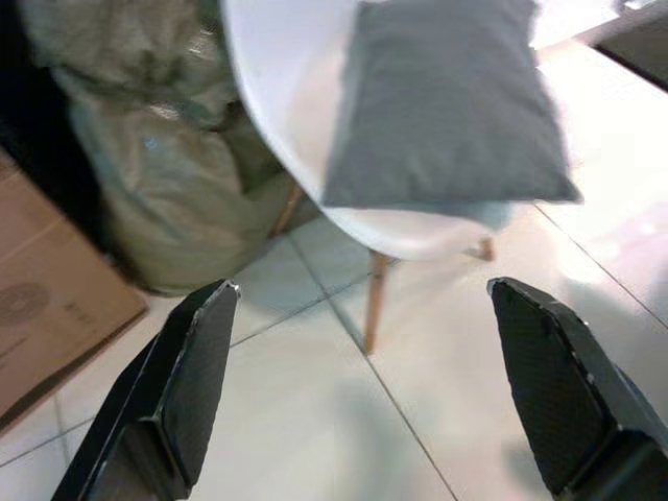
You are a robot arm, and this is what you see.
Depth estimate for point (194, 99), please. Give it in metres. About 0.740 metres.
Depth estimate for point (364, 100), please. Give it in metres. About 0.642 metres.
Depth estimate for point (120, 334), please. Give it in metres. About 0.964 metres.
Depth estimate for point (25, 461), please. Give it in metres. About 0.844 metres.
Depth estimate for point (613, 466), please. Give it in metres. About 0.067 metres.
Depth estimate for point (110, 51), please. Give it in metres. About 0.610 metres.
